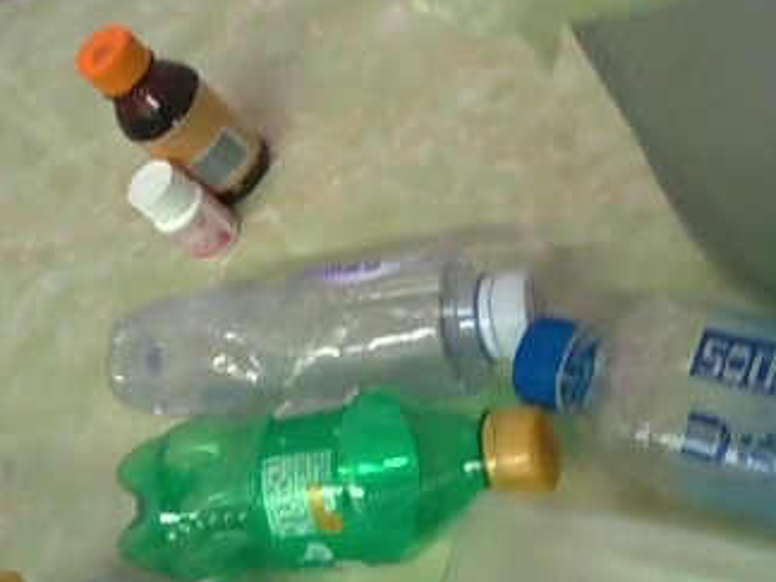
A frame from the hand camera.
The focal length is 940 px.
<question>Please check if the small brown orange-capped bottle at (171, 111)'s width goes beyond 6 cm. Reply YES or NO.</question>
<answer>NO</answer>
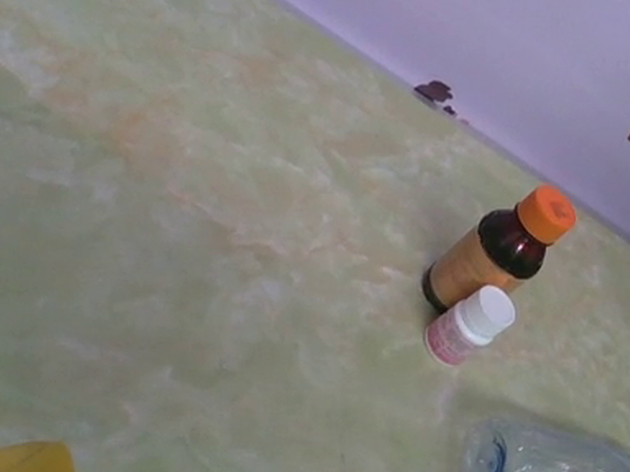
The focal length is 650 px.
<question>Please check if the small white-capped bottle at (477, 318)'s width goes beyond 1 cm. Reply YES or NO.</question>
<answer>YES</answer>
